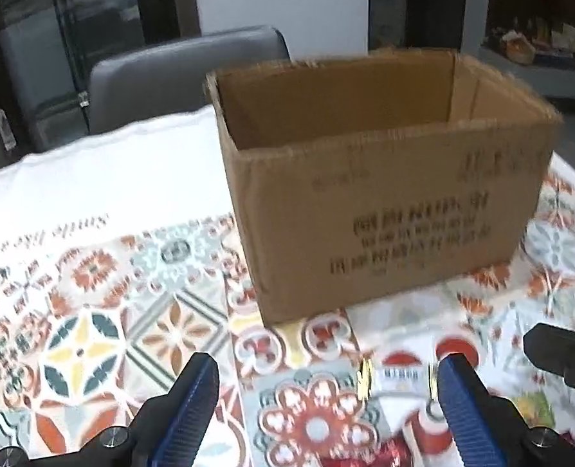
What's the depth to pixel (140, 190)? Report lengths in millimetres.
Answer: 467 mm.
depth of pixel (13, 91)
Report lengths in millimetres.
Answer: 1234 mm.
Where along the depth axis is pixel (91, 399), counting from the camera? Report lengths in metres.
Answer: 0.262 m.
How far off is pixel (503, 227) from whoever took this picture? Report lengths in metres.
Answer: 0.283 m.
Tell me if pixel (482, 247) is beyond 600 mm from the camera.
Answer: No.
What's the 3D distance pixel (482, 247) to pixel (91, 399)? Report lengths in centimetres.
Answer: 33.7 cm.
